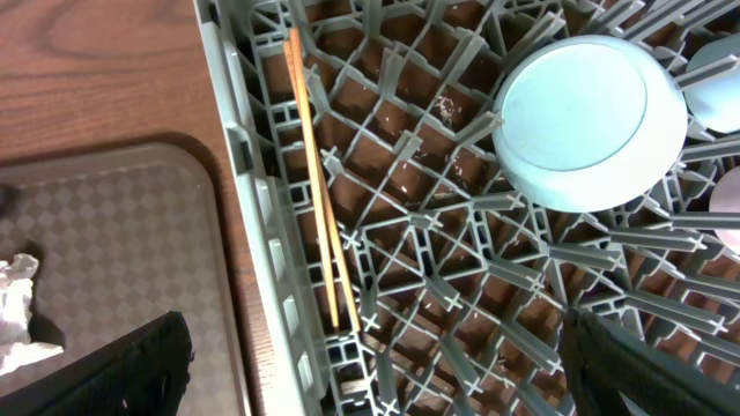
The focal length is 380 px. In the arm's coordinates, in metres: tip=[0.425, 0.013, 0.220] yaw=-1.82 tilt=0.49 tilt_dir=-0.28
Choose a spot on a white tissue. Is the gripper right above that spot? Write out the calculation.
White tissue: pixel (21, 351)
Spot straight below the gripper: (364, 264)
Error right in the image ≈ -0.275 m
Error up in the image ≈ -0.070 m
Image right, in the arm's axes = (cos(yaw), sin(yaw)) = (cos(-1.82), sin(-1.82)) = (-0.247, -0.969)
Image up, in the arm's axes = (-sin(yaw), cos(yaw)) = (0.969, -0.247)
Move = error right × image right + error up × image up = -0.275 × (-0.247, -0.969) + (-0.070) × (0.969, -0.247) = (0.000, 0.284) m
Goal = tip + move = (0.425, 0.013) + (0.000, 0.284) = (0.425, 0.297) m
Length of the move = √(0.000² + 0.284²) = 0.284 m
Lined up (within 0.02 m)? 0.284 ≥ 0.02, so no
